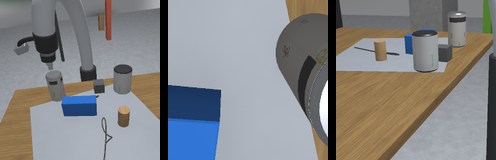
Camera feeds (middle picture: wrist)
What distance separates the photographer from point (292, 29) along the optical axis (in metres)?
0.23

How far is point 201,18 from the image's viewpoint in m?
0.26

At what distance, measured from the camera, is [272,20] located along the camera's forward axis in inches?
10.19

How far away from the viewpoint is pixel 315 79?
0.15 m

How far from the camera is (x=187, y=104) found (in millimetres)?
235
